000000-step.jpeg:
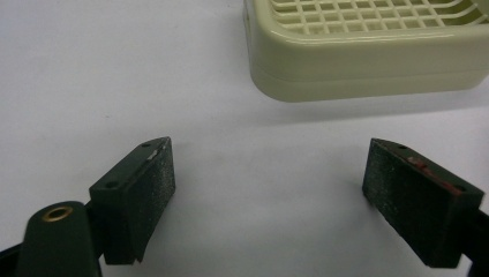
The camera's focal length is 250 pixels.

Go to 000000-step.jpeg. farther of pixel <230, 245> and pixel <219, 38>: Pixel <219, 38>.
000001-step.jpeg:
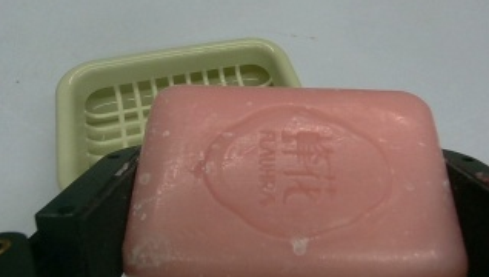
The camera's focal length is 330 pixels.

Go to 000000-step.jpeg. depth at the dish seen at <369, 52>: 0.101m.
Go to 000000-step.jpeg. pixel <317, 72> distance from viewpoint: 0.107m.
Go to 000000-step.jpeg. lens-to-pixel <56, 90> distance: 0.127m.
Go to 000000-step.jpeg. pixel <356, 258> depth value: 0.090m.
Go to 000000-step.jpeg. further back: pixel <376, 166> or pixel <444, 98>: Pixel <444, 98>.
